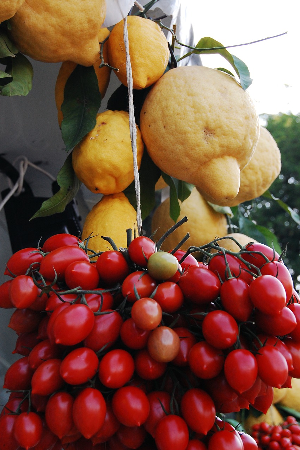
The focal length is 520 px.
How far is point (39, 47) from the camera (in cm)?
52.5
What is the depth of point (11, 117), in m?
0.704
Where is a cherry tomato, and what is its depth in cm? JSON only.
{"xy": [61, 261], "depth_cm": 42.1}
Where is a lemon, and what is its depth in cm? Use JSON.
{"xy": [201, 129], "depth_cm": 55.7}
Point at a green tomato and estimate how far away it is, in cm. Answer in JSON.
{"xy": [162, 265], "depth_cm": 39.6}
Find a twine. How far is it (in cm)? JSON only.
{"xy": [132, 128], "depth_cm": 52.0}
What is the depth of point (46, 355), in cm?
40.1
